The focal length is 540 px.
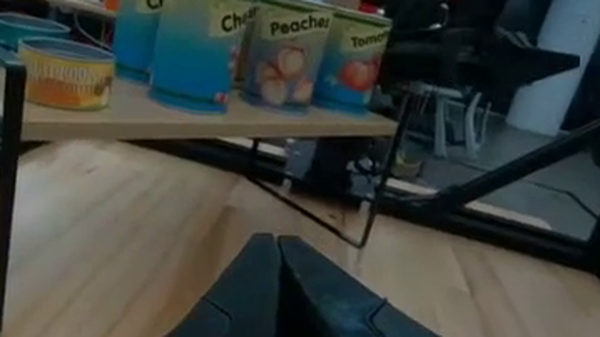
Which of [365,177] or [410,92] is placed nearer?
[410,92]

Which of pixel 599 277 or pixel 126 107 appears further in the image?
pixel 599 277

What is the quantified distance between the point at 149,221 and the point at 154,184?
0.102 m

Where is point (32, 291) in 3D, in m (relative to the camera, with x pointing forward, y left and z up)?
(0.380, 0.199, -0.091)

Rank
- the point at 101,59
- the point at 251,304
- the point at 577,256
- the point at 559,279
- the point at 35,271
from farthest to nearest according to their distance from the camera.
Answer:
the point at 577,256 → the point at 559,279 → the point at 35,271 → the point at 101,59 → the point at 251,304

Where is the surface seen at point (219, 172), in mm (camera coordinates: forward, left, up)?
(733, 111, -6)

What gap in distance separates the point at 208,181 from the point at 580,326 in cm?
44.2

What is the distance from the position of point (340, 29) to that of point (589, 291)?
44.2 centimetres

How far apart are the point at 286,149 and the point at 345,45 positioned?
28.0 centimetres

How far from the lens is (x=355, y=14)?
1.743 feet

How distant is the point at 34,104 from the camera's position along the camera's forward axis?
32.6 cm

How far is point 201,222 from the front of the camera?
0.571m

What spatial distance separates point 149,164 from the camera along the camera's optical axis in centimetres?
69.0

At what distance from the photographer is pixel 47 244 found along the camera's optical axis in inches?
17.56

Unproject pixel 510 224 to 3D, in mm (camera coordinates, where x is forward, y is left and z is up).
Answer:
(789, -289, -78)

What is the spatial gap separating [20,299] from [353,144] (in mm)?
482

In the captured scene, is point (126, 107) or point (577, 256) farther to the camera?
point (577, 256)

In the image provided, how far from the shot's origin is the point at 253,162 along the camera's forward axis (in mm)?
749

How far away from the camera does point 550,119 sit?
4801 mm

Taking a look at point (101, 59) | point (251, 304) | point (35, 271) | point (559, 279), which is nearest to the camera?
point (251, 304)

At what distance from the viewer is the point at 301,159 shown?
77.1cm

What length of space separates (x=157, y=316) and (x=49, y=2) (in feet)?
10.593

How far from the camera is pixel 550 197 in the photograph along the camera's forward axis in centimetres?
357.9
